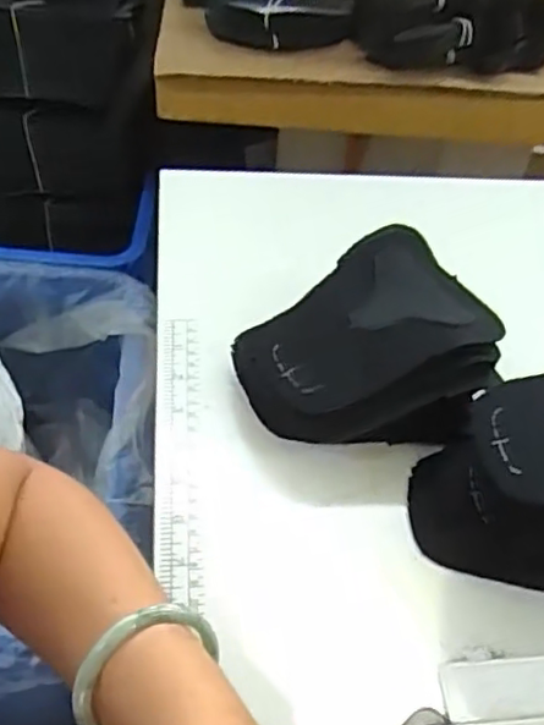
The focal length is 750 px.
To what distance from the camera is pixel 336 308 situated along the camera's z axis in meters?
0.443

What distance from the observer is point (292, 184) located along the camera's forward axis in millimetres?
621

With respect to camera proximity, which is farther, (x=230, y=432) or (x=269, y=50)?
(x=269, y=50)

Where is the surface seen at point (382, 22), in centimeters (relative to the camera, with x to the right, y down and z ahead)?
(9.9, -30.2, 71.8)

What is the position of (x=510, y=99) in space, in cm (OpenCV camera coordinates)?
(21.4, -23.2, 70.8)

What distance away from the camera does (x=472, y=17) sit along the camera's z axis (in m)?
0.684

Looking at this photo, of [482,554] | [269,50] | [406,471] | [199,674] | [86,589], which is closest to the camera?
[199,674]

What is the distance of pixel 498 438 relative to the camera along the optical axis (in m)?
0.378

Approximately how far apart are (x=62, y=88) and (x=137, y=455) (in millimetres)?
424

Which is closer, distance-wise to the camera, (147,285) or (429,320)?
(429,320)

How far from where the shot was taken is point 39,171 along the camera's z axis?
87.0 centimetres

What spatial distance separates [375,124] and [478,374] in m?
0.384

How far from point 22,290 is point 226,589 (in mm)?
495

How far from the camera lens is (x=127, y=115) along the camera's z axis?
32.06 inches

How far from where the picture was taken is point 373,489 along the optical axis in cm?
42.8

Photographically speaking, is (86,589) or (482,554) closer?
(86,589)

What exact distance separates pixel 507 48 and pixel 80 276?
456mm

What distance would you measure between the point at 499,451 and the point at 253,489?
136 mm

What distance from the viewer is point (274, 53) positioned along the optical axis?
713mm

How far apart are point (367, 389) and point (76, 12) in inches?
23.39

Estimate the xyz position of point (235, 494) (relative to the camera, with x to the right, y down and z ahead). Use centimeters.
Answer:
(-2.1, 7.6, 41.8)

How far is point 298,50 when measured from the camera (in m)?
0.721

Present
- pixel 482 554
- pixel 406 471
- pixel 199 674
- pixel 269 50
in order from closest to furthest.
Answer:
pixel 199 674
pixel 482 554
pixel 406 471
pixel 269 50
